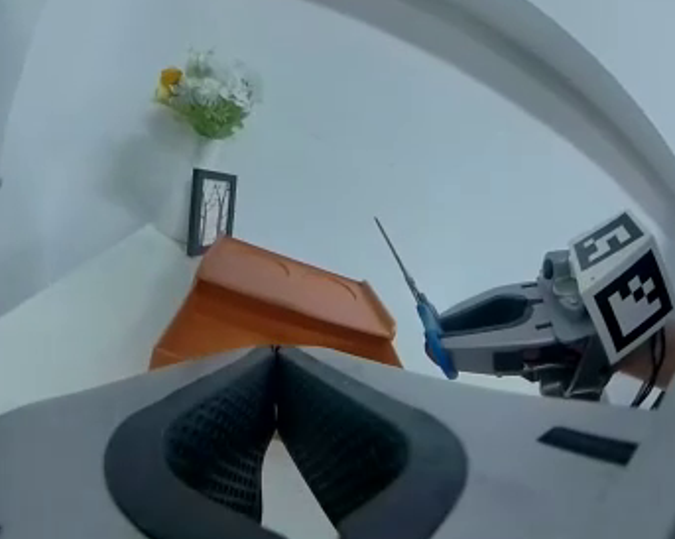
Check whether the potted plant located at (211, 93) lies at a greater depth than the spot at (378, 83).
Answer: no
38 cm — is the spot at (540, 313) closer than that to the camera?
Answer: yes
Please report the distance between the lens and the container located at (284, 301). Round it.
Answer: From where the picture was taken, the container located at (284, 301) is about 33 cm away.
what is distance between the potted plant located at (211, 93) and the container located at (284, 301)
Round it.
Answer: As the crow flies, the potted plant located at (211, 93) to the container located at (284, 301) is 31 cm.
